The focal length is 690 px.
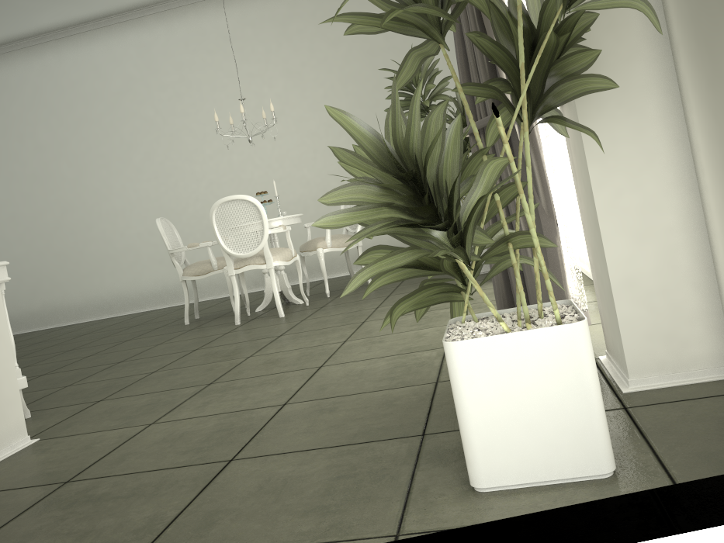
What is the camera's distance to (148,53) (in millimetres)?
8985

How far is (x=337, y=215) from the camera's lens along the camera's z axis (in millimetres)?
1503

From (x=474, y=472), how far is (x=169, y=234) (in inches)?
222

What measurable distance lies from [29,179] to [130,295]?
7.17ft

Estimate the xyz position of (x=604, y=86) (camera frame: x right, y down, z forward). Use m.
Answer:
(0.62, -0.48, 1.73)

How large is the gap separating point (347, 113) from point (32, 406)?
3.12 meters

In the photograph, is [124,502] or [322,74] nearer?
[124,502]

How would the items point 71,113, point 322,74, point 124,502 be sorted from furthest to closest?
point 71,113, point 322,74, point 124,502

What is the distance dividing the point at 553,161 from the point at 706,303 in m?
0.72

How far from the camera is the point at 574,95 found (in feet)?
5.85

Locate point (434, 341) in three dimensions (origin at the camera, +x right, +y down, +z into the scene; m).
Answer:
(0.36, 0.35, 3.46)

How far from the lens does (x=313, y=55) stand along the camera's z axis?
8599mm

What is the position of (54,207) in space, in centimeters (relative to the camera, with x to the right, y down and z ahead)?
(-427, -89, 947)

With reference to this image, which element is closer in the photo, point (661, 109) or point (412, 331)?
point (661, 109)

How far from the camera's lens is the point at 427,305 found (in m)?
1.90

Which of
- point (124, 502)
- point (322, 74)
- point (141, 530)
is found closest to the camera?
point (141, 530)

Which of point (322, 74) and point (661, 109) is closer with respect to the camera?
point (661, 109)

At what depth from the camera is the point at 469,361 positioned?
62.4 inches

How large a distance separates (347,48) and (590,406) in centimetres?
766

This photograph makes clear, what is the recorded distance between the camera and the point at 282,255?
582 cm

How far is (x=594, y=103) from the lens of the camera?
2063 mm

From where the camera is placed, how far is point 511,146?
2.52m

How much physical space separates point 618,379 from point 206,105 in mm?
7703
